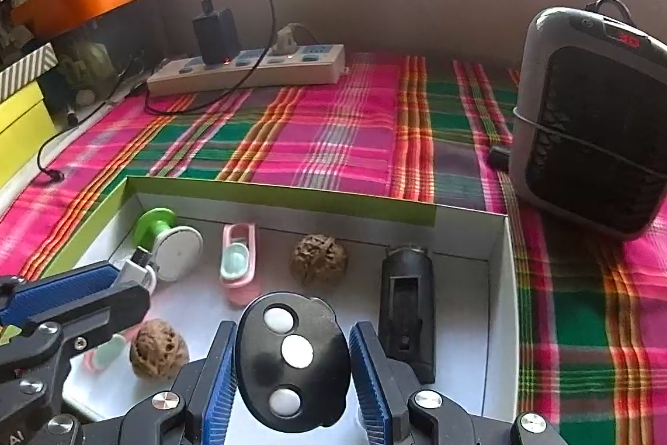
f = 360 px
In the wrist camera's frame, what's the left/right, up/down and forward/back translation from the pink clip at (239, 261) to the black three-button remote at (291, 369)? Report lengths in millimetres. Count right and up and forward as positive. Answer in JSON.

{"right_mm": 26, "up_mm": -29, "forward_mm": -74}

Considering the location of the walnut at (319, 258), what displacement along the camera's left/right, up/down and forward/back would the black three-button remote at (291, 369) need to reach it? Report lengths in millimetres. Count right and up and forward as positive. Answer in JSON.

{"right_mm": 13, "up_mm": 31, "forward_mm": 67}

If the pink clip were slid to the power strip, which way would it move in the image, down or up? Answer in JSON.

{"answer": "up"}

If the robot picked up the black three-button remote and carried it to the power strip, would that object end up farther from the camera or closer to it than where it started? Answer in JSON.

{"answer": "farther"}

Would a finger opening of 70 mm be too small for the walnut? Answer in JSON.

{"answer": false}

